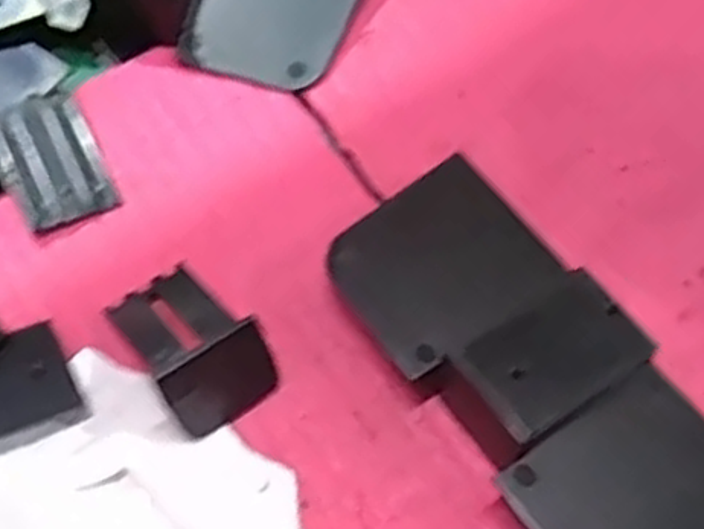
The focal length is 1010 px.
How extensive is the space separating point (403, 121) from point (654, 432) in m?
0.16

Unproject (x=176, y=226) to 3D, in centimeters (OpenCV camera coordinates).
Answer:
(-6.5, -1.4, 37.9)

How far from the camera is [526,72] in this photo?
411 mm

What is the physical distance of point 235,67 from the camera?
0.41 meters

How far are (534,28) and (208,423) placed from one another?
0.21 metres

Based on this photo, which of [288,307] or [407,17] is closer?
[288,307]

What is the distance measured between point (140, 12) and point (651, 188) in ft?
0.69

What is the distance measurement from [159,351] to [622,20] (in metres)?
0.23

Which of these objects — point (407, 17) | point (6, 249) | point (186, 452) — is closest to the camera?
point (186, 452)

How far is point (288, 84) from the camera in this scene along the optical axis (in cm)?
40.8

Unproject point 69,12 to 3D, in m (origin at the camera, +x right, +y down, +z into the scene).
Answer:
(-0.113, -0.100, 0.416)

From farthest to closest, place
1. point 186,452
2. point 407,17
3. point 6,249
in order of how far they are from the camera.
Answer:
point 407,17 > point 6,249 > point 186,452

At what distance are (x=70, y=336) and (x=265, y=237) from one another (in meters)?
0.08

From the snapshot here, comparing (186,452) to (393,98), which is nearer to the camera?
(186,452)

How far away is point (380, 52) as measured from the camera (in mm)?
418

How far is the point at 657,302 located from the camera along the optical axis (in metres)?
0.36

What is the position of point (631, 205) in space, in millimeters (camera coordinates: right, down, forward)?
(106, -22, 384)

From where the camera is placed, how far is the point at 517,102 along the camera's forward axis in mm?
404

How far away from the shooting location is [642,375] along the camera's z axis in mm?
324

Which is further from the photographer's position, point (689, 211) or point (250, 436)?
point (689, 211)

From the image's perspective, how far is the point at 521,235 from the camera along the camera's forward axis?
0.35m

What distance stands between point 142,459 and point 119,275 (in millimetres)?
73

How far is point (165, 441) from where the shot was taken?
33.3 centimetres
